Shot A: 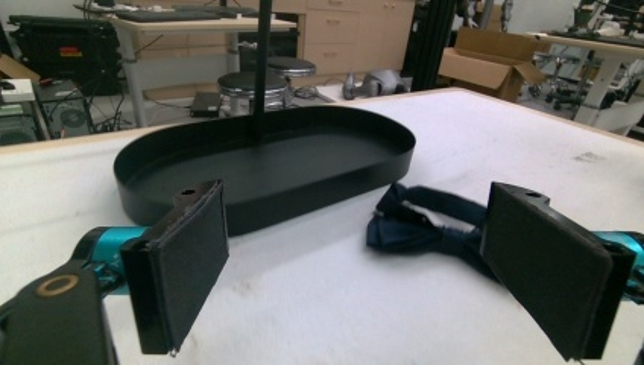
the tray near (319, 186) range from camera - 27 centimetres
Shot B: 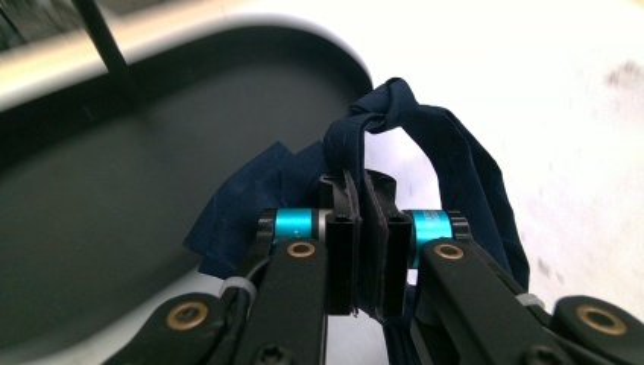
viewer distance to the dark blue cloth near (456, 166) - 11 centimetres
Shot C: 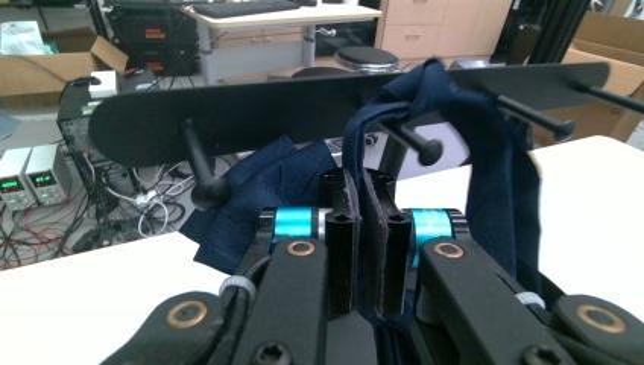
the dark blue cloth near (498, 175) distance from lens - 11 centimetres
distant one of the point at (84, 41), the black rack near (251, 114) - the point at (84, 41)
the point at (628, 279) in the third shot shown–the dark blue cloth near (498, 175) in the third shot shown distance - 32 centimetres
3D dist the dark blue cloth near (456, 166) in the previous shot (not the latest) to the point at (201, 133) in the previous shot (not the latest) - 19 centimetres
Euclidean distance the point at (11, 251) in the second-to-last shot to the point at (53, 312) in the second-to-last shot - 5 centimetres
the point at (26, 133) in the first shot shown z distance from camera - 116 centimetres
